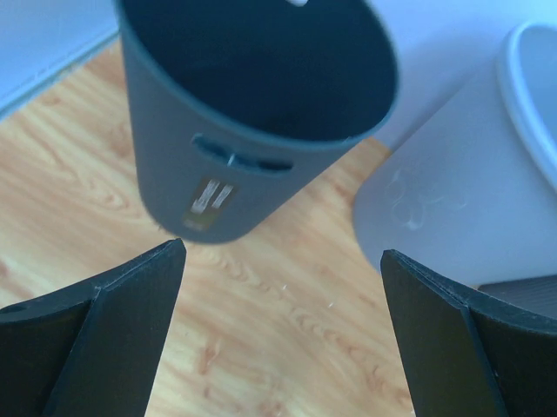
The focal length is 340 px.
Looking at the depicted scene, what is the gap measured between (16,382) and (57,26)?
491mm

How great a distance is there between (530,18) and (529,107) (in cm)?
19.7

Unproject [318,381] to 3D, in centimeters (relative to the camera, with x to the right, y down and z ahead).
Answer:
(3.9, 19.3, 38.2)

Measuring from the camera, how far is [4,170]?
1.123 ft

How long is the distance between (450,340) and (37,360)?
0.304ft

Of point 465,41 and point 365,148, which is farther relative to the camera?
point 365,148

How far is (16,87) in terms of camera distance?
15.29 inches

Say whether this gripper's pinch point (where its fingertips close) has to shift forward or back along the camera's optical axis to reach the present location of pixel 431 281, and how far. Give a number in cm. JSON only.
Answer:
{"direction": "back", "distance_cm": 4.7}

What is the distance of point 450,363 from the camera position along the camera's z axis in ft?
0.284

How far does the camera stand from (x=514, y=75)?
0.256m

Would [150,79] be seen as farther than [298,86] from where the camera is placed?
No

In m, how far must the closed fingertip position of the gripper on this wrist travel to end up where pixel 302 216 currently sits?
0.310

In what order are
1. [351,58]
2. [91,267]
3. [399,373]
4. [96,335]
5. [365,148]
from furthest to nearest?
[365,148] → [399,373] → [91,267] → [351,58] → [96,335]

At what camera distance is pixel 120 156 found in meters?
0.393

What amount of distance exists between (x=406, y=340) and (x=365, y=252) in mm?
355

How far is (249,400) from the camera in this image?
0.348 meters

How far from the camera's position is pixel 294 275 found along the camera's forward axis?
420 millimetres

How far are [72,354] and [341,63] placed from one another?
29.4 centimetres

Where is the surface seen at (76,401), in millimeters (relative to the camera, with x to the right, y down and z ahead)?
(-48, 44, 77)

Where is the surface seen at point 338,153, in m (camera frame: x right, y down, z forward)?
(0.034, -0.037, 0.213)

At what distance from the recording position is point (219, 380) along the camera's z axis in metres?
0.345

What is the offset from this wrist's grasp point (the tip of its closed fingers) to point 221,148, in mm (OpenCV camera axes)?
(-35, -55, 45)

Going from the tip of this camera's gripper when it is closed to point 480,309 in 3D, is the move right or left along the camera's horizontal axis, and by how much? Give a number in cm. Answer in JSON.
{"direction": "right", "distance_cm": 4.9}

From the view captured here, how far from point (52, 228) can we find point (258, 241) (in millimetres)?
219

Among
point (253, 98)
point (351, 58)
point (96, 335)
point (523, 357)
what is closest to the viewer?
point (523, 357)

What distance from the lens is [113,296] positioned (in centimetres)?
8.9

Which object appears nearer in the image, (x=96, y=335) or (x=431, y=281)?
(x=96, y=335)
